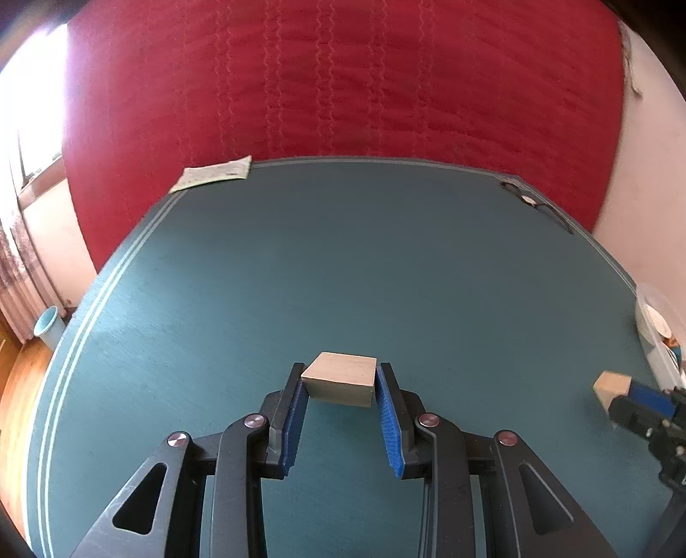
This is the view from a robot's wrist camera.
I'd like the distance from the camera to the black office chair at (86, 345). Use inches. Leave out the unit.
Not in view.
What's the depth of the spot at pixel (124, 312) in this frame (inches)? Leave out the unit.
7
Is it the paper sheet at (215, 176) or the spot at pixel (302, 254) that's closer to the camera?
spot at pixel (302, 254)
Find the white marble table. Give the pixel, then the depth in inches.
Not visible.
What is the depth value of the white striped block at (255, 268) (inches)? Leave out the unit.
No white striped block in view.
